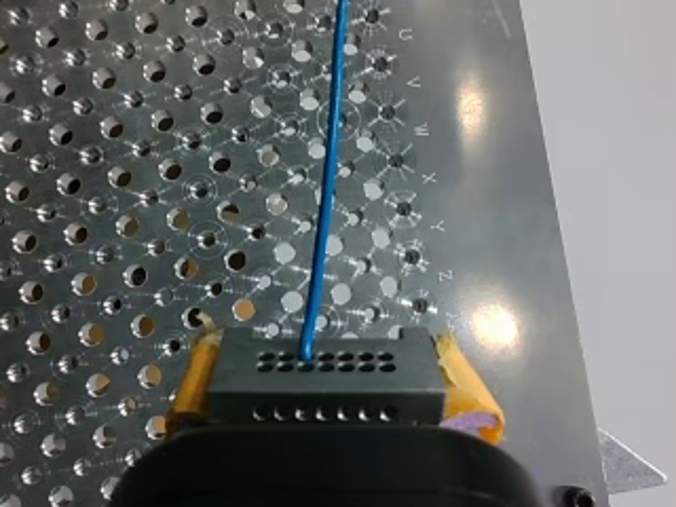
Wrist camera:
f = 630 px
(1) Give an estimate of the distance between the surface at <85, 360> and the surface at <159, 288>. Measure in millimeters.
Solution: 40
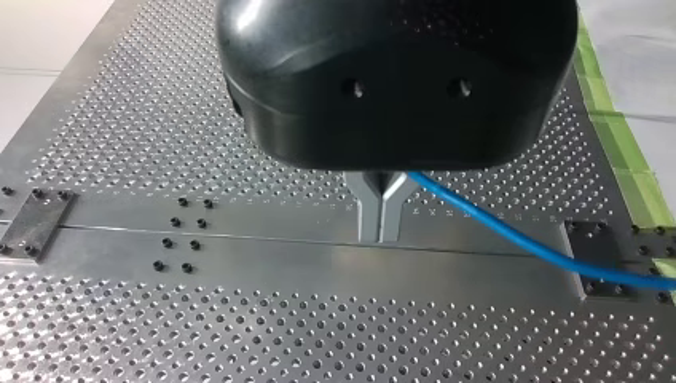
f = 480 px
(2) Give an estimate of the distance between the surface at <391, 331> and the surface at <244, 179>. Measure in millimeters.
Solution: 264
